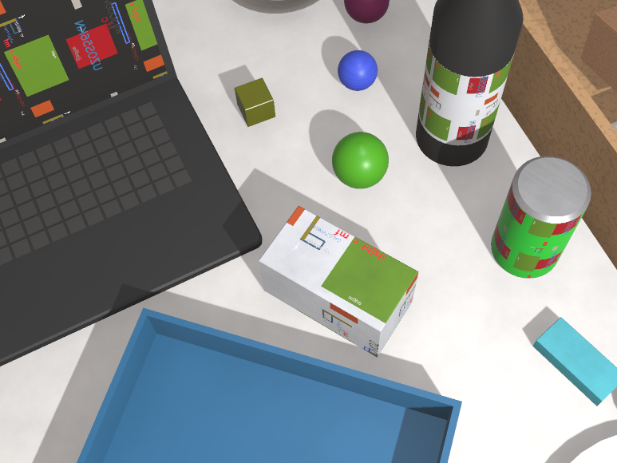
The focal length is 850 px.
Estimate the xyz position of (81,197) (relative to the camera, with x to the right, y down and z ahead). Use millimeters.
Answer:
(-229, -34, 858)

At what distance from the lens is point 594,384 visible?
0.751 metres

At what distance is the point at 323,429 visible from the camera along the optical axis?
75.5cm

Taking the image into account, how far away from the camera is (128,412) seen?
2.517 ft

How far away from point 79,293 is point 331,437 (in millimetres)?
275

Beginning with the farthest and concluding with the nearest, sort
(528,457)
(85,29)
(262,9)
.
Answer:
1. (262,9)
2. (85,29)
3. (528,457)

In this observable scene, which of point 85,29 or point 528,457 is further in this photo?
point 85,29

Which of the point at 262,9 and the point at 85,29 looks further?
the point at 262,9

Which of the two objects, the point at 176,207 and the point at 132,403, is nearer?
the point at 132,403

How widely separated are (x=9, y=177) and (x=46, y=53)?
0.440ft

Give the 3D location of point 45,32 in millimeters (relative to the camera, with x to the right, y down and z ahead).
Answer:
(-253, -191, 817)

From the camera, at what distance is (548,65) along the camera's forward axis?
31.14 inches

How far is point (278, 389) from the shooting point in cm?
77.2

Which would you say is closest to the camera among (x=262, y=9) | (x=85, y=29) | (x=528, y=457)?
(x=528, y=457)

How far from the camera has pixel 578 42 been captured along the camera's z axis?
3.083 ft

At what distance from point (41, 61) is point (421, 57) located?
40.2cm

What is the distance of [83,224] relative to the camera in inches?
33.23

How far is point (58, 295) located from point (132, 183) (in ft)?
0.447

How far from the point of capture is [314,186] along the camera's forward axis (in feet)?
2.857

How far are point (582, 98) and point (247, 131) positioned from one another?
341 mm

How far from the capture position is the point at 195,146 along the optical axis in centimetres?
88.3

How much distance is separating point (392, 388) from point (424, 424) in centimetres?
5.8

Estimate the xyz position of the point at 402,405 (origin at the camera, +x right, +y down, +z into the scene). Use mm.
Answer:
(84, 155, 759)
